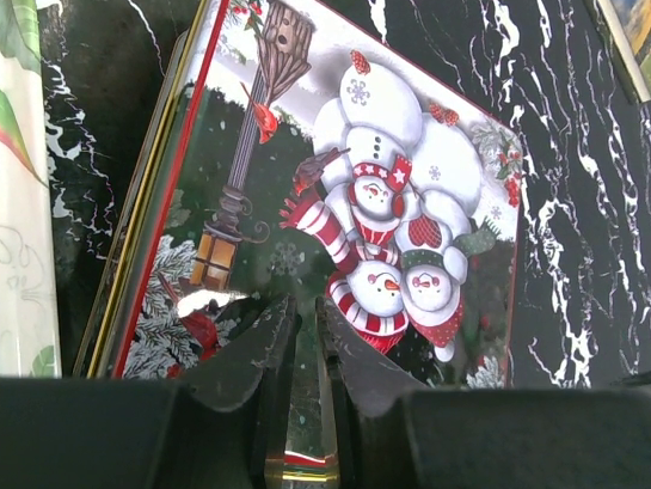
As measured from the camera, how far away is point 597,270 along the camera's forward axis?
39.7 cm

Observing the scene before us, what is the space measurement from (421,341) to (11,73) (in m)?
0.180

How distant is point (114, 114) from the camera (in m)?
0.186

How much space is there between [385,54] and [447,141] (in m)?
0.047

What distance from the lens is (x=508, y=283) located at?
22.1cm

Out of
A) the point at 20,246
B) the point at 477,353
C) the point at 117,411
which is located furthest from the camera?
the point at 477,353

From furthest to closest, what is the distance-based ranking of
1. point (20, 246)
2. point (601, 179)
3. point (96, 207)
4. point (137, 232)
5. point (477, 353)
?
1. point (601, 179)
2. point (477, 353)
3. point (96, 207)
4. point (20, 246)
5. point (137, 232)

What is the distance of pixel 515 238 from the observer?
0.748 ft

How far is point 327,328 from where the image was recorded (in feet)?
0.392

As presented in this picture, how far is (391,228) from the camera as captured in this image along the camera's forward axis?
18.5 centimetres

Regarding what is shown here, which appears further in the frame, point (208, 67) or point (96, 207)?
point (96, 207)

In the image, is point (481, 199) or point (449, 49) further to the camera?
point (449, 49)

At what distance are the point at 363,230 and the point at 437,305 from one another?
4.7cm

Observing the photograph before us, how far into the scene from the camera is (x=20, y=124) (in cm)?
15.6

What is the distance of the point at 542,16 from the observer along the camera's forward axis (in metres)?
0.371

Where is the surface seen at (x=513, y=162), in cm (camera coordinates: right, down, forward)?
(9.2, -4.1, 23.3)

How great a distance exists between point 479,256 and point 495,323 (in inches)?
1.22

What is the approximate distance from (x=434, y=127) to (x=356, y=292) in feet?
0.279

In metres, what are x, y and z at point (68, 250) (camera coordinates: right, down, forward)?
(-0.098, 0.002, 0.174)

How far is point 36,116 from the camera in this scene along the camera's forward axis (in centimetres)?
15.4

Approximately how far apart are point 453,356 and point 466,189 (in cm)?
7.5

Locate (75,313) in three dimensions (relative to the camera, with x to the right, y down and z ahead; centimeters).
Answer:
(-9.6, 2.7, 17.4)

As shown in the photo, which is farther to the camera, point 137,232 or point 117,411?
point 137,232
